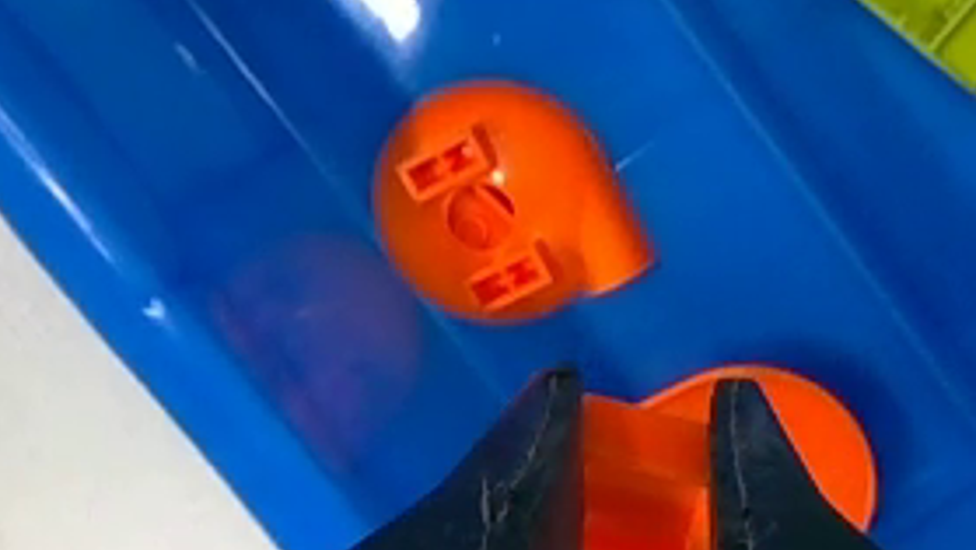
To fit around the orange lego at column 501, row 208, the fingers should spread 4.6 centimeters.
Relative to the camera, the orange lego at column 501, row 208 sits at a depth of 25.7 centimeters.
